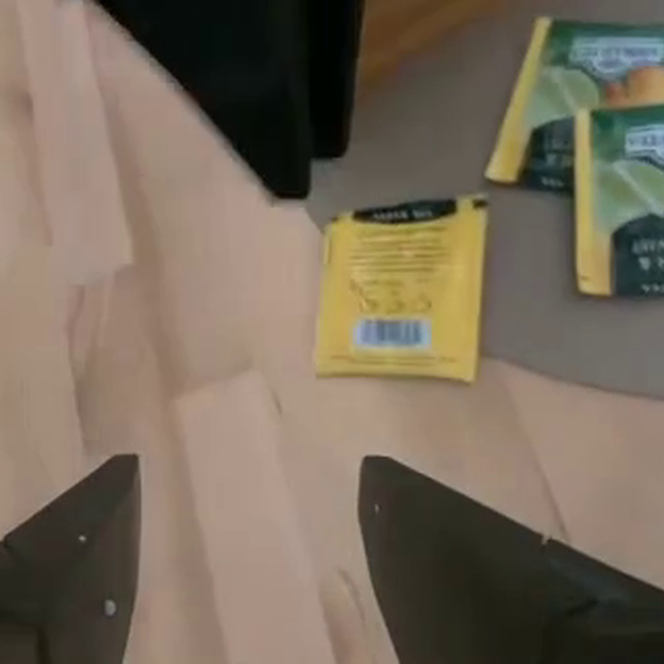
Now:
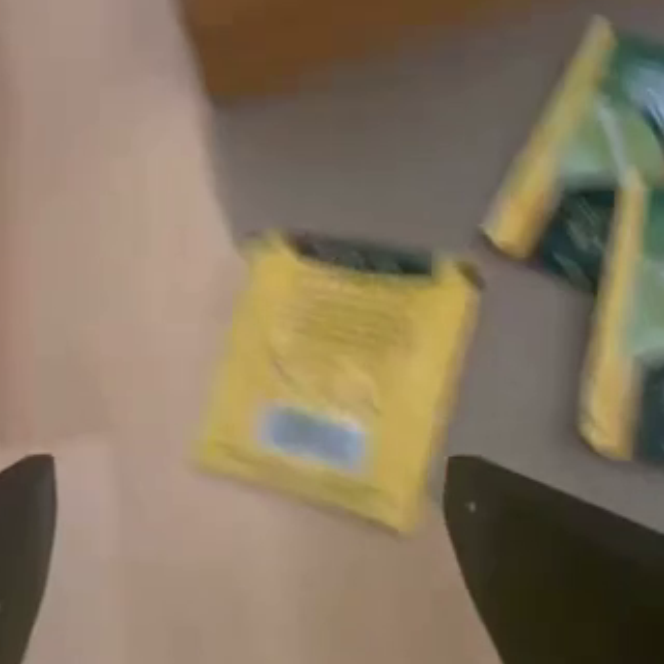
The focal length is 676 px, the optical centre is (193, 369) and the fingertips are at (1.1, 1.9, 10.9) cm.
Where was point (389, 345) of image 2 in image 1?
[434, 264]
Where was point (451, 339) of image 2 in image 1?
[478, 249]
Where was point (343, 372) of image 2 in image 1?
[405, 288]
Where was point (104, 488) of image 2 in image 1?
[261, 402]
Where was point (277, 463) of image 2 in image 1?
[373, 357]
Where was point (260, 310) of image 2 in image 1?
[342, 263]
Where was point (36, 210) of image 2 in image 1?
[177, 239]
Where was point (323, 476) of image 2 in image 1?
[407, 358]
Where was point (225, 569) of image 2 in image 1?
[352, 434]
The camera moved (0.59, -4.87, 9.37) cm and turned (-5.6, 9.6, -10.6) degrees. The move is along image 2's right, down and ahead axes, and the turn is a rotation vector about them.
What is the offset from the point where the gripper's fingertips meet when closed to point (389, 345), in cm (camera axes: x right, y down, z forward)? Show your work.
Same point in image 1: (434, 264)
Lens distortion: small
Without the rotation = (434, 264) rotated by (5.6, -9.6, 10.6) degrees = (336, 237)
Disparity in y = 237 − 345 = -108 px
Pixels from centre = 237 − 369 = -132 px
Depth = (focal length × move down − pixels from centre × move ahead) / disparity = (676 × (-4.87) − (-132) × 9.37) / (-108) = (-3292.12 − (-1236.84)) / (-108) = -2055.28 / (-108) = 19.0 cm
Right of the camera = (x − centre x) × depth / focal length = (389 − 193) × 19.0 / 676 = 5.5 cm
Down from the camera = (y − centre y) × depth / focal length = (345 − 369) × 19.0 / 676 = -0.7 cm
From the fingertips = (right, down, depth) − fingertips = (5.5, -0.7, 19.0) − (1.1, 1.9, 10.9) = (4.4, -2.6, 8.1) cm
Between the fingers? no
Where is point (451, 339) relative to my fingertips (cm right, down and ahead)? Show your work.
Same point in image 1: (478, 249)
Lens distortion: small
Without the rotation = (478, 249) rotated by (5.6, -9.6, 10.6) degrees = (379, 231)
Disparity in y = 231 − 339 = -108 px
Pixels from centre = 231 − 369 = -138 px
Depth = (focal length × move down − pixels from centre × move ahead) / disparity = (676 × (-4.87) − (-138) × 9.37) / (-108) = (-3292.12 − (-1293.06)) / (-108) = -1999.06 / (-108) = 18.5 cm
Right of the camera = (x − centre x) × depth / focal length = (451 − 193) × 18.5 / 676 = 7.1 cm
Down from the camera = (y − centre y) × depth / focal length = (339 − 369) × 18.5 / 676 = -0.8 cm
From the fingertips = (right, down, depth) − fingertips = (7.1, -0.8, 18.5) − (1.1, 1.9, 10.9) = (6.0, -2.7, 7.6) cm
Between the fingers? no
